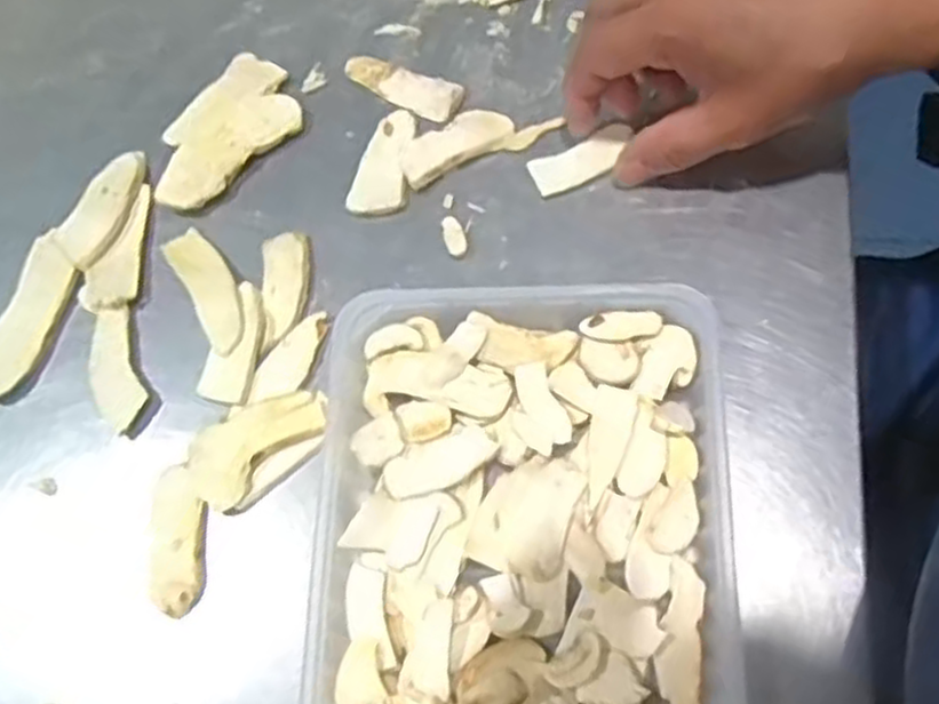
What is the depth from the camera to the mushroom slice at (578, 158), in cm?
40.5
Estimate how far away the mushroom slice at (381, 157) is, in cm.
40.7
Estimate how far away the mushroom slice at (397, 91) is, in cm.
42.3
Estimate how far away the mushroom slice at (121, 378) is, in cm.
37.6
